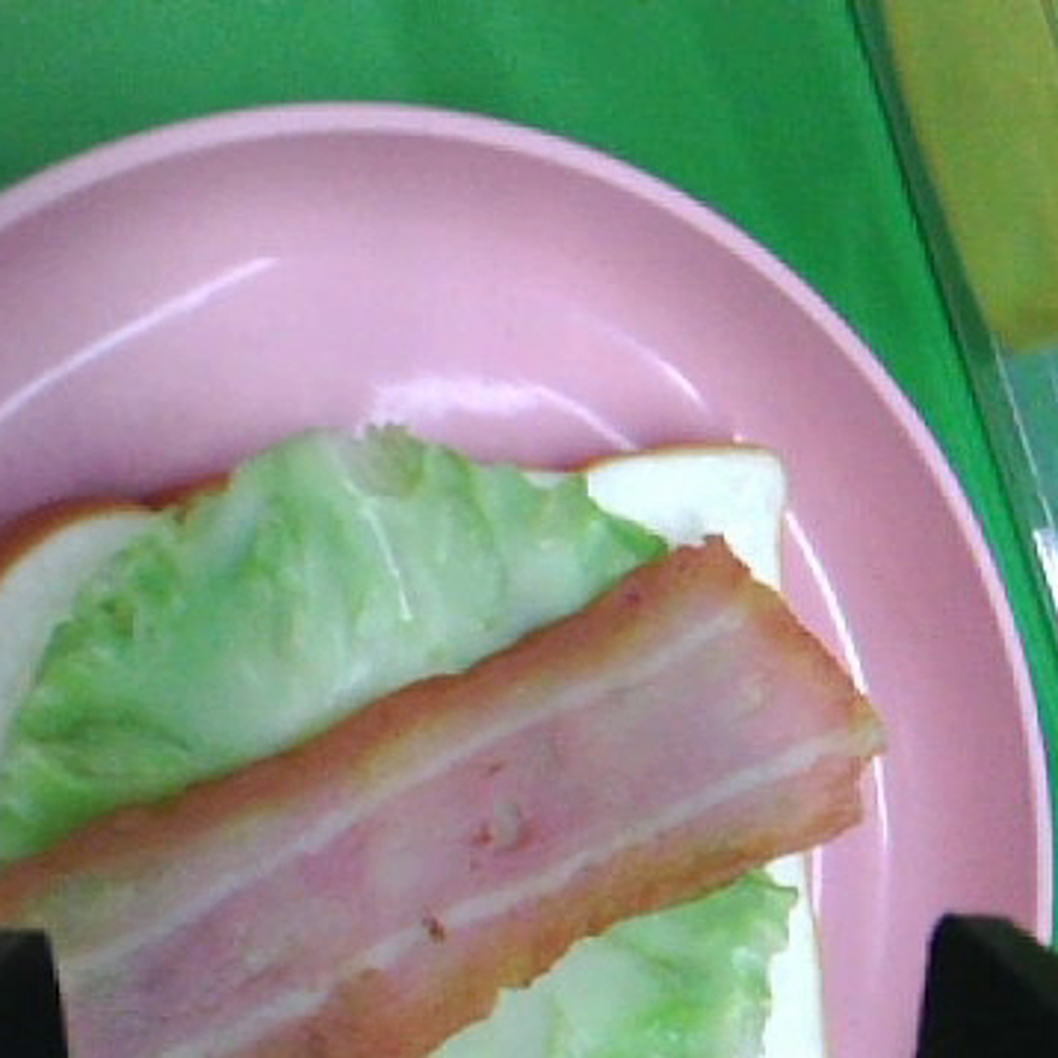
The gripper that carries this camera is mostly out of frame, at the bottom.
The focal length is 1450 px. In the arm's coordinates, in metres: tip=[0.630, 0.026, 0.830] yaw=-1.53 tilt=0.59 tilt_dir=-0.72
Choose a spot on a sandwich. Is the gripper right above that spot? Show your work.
Sandwich: pixel (397, 769)
Where the gripper would land: (247, 922)
Gap right in the image ≈ 0.021 m
Gap up in the image ≈ 0.018 m
Image right, in the arm's axes = (cos(yaw), sin(yaw)) = (cos(-1.53), sin(-1.53)) = (0.041, -0.999)
Image up, in the arm's axes = (-sin(yaw), cos(yaw)) = (0.999, 0.041)
Move = gap right × image right + gap up × image up = 0.021 × (0.041, -0.999) + 0.018 × (0.999, 0.041) = (0.019, -0.020) m
Goal = tip + move = (0.630, 0.026) + (0.019, -0.020) = (0.649, 0.006) m
Length of the move = √(0.019² + (-0.020)²) = 0.028 m
Lined up (within 0.02 m)? 0.028 ≥ 0.02, so no
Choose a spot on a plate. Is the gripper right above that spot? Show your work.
Plate: pixel (208, 288)
Where the gripper would land: (247, 922)
Gap right in the image ≈ -0.002 m
Gap up in the image ≈ 0.085 m
Image right, in the arm's axes = (cos(yaw), sin(yaw)) = (cos(-1.53), sin(-1.53)) = (0.041, -0.999)
Image up, in the arm's axes = (-sin(yaw), cos(yaw)) = (0.999, 0.041)
Move = gap right × image right + gap up × image up = -0.002 × (0.041, -0.999) + 0.085 × (0.999, 0.041) = (0.085, 0.005) m
Goal = tip + move = (0.630, 0.026) + (0.085, 0.005) = (0.715, 0.031) m
Length of the move = √(0.085² + 0.005²) = 0.085 m
Lined up (within 0.02 m)? 0.085 ≥ 0.02, so no
